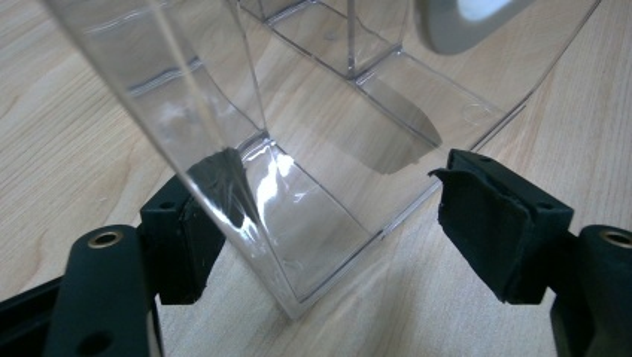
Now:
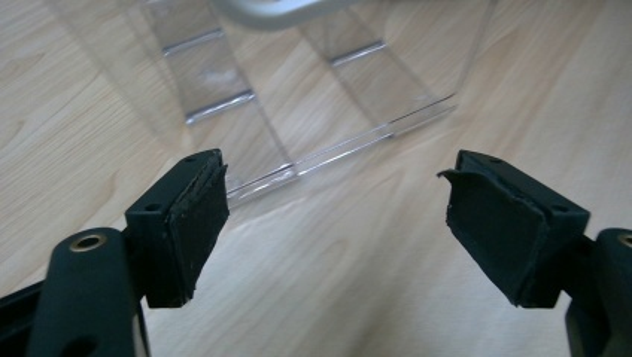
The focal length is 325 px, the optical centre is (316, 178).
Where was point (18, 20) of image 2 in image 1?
out of view
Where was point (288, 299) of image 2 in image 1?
out of view
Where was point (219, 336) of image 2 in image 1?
out of view
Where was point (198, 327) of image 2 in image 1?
out of view
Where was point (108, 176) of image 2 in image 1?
[32, 240]
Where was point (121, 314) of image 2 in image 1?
on the gripper
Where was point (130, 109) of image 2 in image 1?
[58, 147]
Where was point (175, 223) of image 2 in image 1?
on the gripper
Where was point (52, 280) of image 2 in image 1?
on the gripper
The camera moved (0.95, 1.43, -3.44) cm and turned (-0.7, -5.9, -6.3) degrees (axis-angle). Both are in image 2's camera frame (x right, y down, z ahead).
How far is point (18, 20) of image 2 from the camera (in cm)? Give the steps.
In image 1: out of view, so can't triangulate
Estimated depth: about 29.5 cm
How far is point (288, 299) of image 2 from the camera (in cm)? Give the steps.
In image 1: out of view, so can't triangulate
Estimated depth: about 14.5 cm
